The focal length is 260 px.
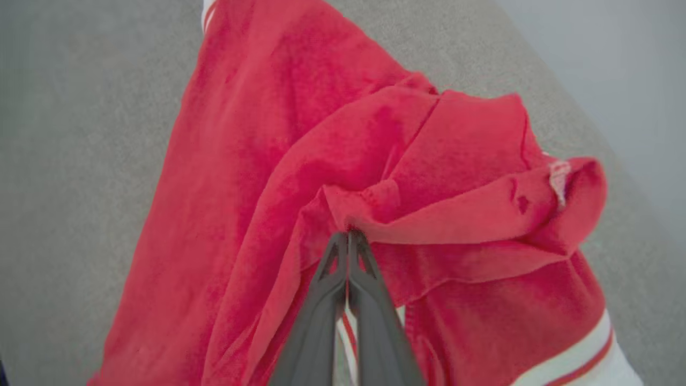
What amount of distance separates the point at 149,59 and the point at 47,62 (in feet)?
0.308

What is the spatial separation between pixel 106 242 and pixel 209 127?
0.348 feet

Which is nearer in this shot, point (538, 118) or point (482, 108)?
point (482, 108)

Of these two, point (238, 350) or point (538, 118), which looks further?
point (538, 118)

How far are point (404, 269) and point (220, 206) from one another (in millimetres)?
107

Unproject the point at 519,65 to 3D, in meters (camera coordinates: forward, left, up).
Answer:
(0.219, -0.150, 0.108)

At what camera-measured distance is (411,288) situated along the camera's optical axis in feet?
0.417

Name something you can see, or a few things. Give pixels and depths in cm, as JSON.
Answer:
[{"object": "garment", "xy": [300, 161], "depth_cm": 13.6}]

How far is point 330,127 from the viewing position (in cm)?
13.8

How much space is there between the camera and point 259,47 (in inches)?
6.18

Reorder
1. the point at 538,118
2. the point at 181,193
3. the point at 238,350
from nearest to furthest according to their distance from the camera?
the point at 238,350
the point at 181,193
the point at 538,118

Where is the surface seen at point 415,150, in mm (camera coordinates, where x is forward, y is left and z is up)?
(128, -36, 21)

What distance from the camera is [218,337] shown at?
13.2cm

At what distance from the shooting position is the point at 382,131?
0.136 meters

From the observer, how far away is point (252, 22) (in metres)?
0.162

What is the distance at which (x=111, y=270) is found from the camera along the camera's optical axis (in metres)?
0.170

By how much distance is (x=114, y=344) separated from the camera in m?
0.155
